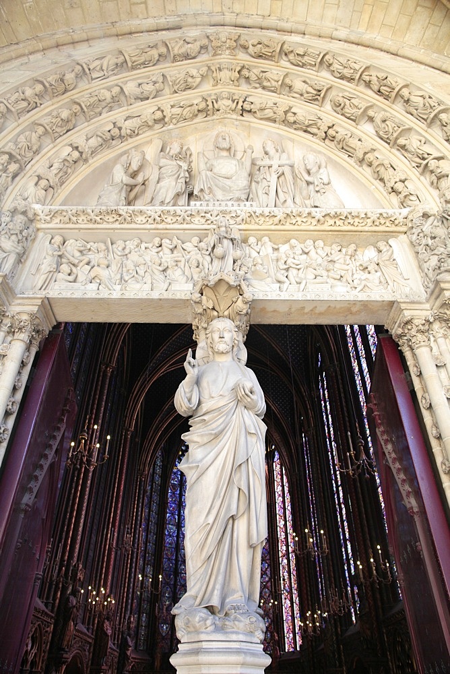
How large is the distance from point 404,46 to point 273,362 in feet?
35.9

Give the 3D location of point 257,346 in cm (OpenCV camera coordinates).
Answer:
(106, 32, 1608)

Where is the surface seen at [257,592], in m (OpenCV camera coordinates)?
(0.22, 1.70, 3.29)

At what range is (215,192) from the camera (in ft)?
20.7

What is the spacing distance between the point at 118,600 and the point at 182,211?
1190 centimetres

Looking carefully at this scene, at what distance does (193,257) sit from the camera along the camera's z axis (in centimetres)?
562

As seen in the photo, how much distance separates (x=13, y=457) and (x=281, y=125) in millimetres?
5506

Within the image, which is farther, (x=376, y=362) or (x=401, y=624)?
(x=401, y=624)

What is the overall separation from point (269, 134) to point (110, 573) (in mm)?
10711

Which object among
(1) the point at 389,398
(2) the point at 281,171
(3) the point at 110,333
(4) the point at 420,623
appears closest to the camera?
(4) the point at 420,623

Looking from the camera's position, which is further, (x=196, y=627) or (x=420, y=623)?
(x=420, y=623)

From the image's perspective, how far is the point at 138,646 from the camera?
16.3 meters

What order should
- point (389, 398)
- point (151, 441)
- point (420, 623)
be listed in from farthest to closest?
1. point (151, 441)
2. point (389, 398)
3. point (420, 623)

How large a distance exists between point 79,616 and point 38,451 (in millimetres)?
6908

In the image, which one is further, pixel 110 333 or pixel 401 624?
pixel 110 333

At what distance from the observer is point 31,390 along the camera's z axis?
505 cm

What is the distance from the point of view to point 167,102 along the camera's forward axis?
681cm

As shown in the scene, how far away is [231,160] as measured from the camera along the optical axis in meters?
6.67

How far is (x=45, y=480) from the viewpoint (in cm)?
524

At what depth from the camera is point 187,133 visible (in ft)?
23.2

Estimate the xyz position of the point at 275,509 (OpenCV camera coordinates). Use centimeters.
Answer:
(189, 639, 1833)

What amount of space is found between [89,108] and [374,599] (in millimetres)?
9593

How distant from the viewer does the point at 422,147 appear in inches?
234
